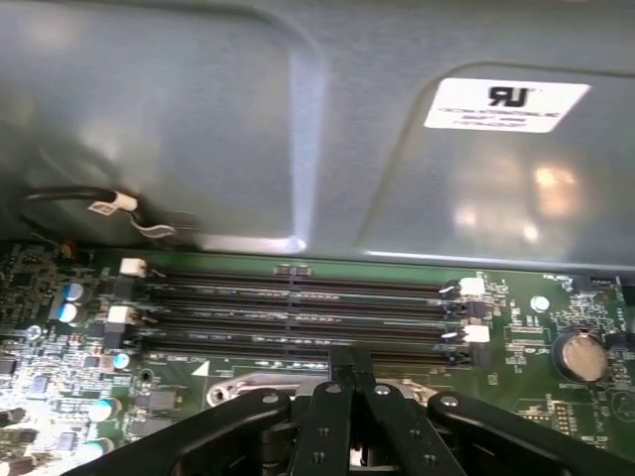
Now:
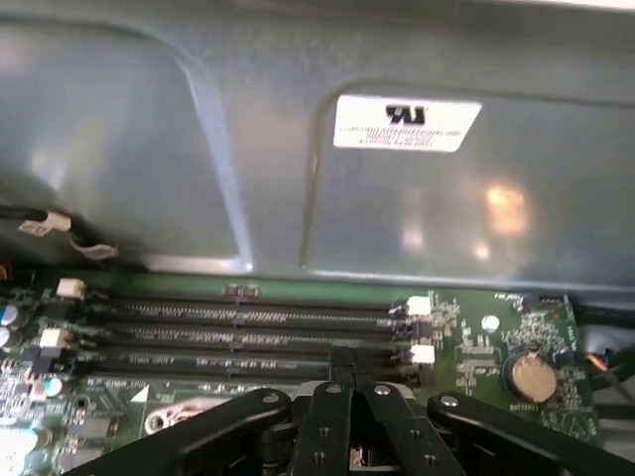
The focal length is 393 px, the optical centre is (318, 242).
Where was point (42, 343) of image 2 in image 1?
[108, 319]
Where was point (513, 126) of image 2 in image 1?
[615, 107]
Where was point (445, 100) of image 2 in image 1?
[553, 82]
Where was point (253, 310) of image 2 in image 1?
[306, 289]
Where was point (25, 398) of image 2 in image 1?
[94, 370]
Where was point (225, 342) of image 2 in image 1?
[280, 320]
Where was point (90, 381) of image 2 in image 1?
[153, 355]
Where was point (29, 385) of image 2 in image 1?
[96, 358]
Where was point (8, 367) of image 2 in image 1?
[75, 341]
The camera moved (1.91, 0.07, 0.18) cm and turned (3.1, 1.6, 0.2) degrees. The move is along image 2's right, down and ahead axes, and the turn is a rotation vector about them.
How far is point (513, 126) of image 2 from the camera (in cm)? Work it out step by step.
Same point in image 1: (615, 107)
Lens distortion: small
Without the rotation = (615, 107) rotated by (-3.1, -1.6, -0.2) degrees = (593, 132)
Parallax in x = 593 − 513 = 80 px
Pixels from centre = 593 − 318 = 275 px
Depth = (focal length × move right − pixels from centre × move ahead) ÷ parallax = (393 × 1.91 − 275 × 0.18) ÷ 80 = (750.63 − 49.5) ÷ 80 = 701.13 ÷ 80 = 8.8 cm
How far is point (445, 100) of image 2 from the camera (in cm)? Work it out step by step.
Same point in image 1: (553, 82)
Lens distortion: small
Without the rotation = (553, 82) rotated by (-3.1, -1.6, -0.2) degrees = (533, 108)
Parallax in x = 533 − 445 = 88 px
Pixels from centre = 533 − 318 = 215 px
Depth = (focal length × move right − pixels from centre × move ahead) ÷ parallax = (393 × 1.91 − 215 × 0.18) ÷ 88 = (750.63 − 38.7) ÷ 88 = 711.93 ÷ 88 = 8.1 cm
